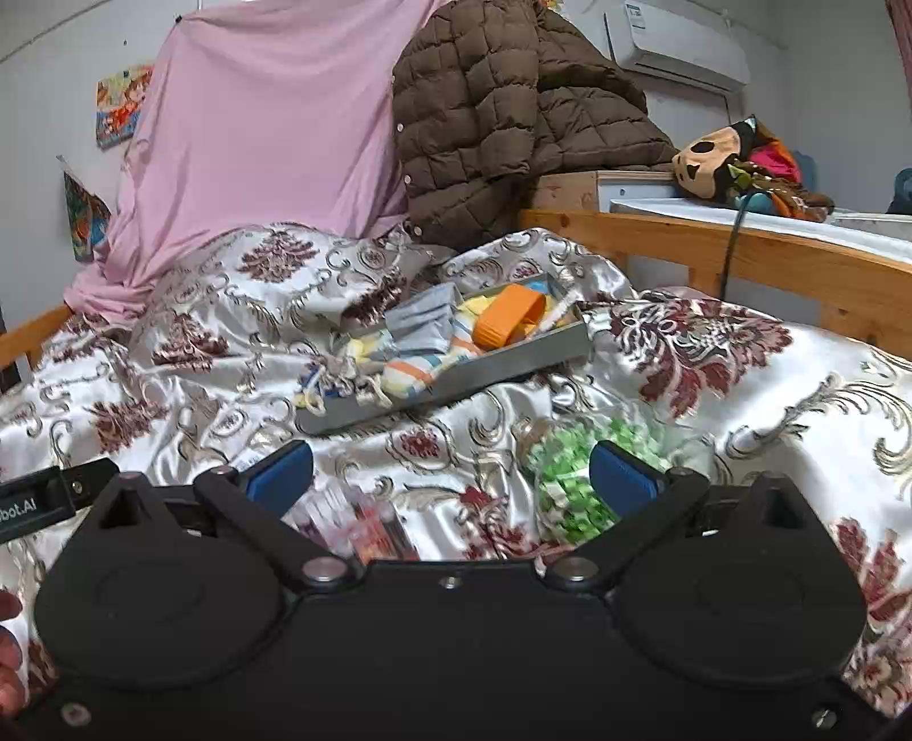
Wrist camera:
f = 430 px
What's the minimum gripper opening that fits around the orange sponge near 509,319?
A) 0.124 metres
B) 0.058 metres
B

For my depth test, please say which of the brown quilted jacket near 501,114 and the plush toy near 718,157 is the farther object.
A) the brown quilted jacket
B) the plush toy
A

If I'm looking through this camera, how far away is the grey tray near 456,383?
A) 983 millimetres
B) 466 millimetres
B

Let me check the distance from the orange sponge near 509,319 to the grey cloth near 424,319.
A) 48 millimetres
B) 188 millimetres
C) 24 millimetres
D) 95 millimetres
D

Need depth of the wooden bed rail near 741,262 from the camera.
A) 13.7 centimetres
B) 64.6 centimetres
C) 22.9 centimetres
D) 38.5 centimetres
D

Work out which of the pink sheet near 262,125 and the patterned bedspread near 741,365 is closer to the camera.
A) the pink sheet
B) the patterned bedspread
B

